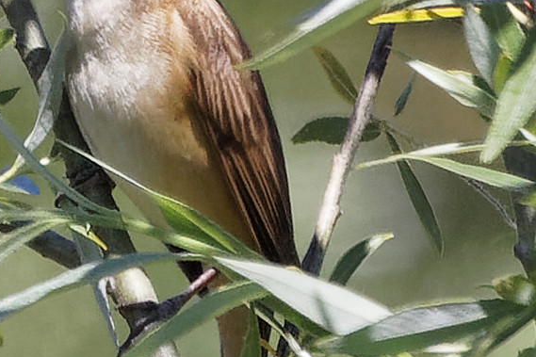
Distance between point (249, 122) and the narrow leaf @ (22, 303) please
Roughly is fine. Don't use digits. -> Forty-four centimetres.
Distance between point (144, 122) and the bare branch @ (348, 150) please
Roughly is fine. Don't use digits. -> Twenty-six centimetres.
Distance between point (528, 95) and point (469, 325) please
Roughly is fine. Don't use digits. -> Six centimetres.
